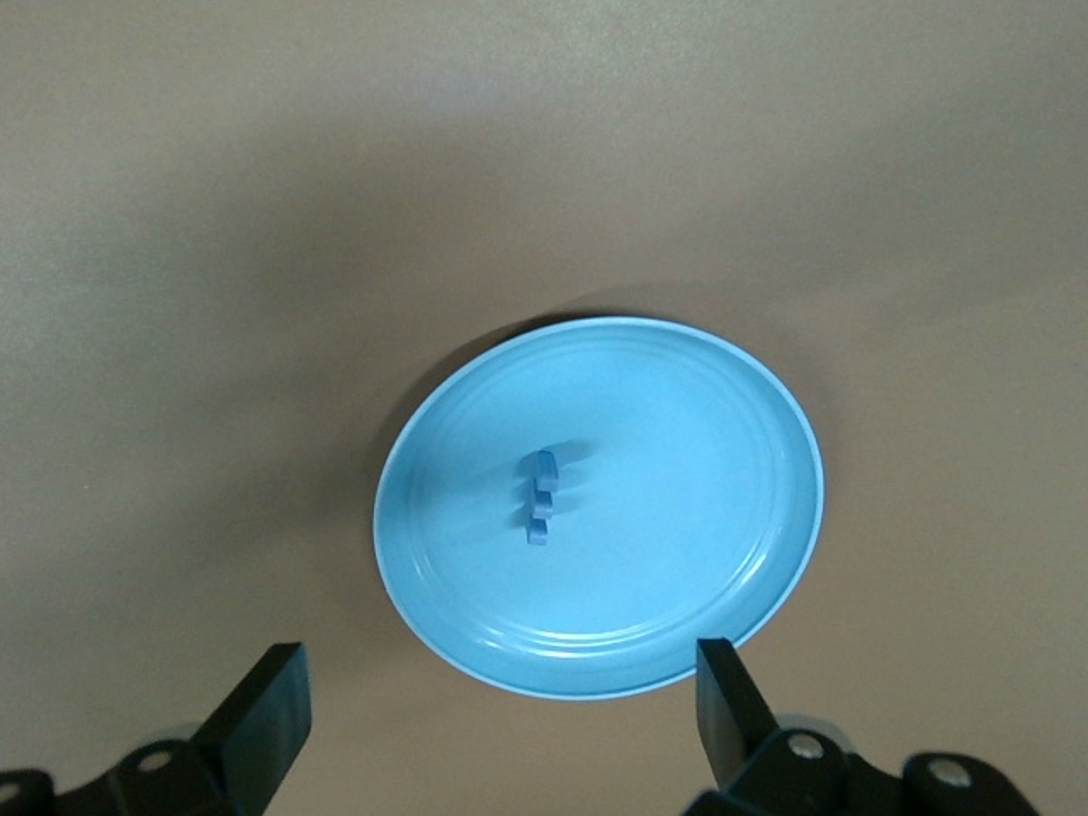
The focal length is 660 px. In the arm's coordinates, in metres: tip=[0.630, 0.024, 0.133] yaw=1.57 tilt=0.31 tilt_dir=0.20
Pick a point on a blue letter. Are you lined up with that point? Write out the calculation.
Blue letter: pixel (544, 497)
Going straight down, the gripper lands at: (499, 427)
Error right in the picture ≈ 0.018 m
Error up in the picture ≈ -0.027 m
Picture right, in the arm's axes = (cos(yaw), sin(yaw)) = (cos(1.57), sin(1.57)) = (0.001, 1.000)
Picture up, in the arm's axes = (-sin(yaw), cos(yaw)) = (-1.000, 0.001)
Move = error right * picture right + error up * picture up = 0.018 * (0.001, 1.000) + (-0.027) * (-1.000, 0.001) = (0.027, 0.018) m
New position = tip + move = (0.630, 0.024) + (0.027, 0.018) = (0.657, 0.042) m
Distance to move = sqrt(0.027^2 + 0.018^2) = 0.032 m
Lined up (within 0.02 m)? 0.032 >= 0.02, so no
